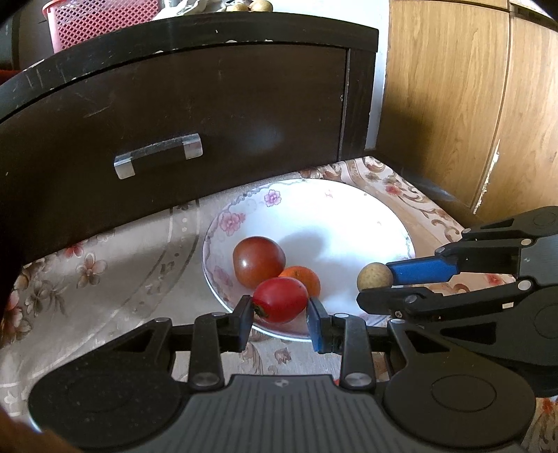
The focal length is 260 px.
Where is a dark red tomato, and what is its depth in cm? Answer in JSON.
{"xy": [279, 299], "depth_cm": 14.4}
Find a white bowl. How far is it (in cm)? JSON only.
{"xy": [332, 228], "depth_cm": 26.5}
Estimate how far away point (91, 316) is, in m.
0.191
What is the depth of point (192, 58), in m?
0.190
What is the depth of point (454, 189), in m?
0.633
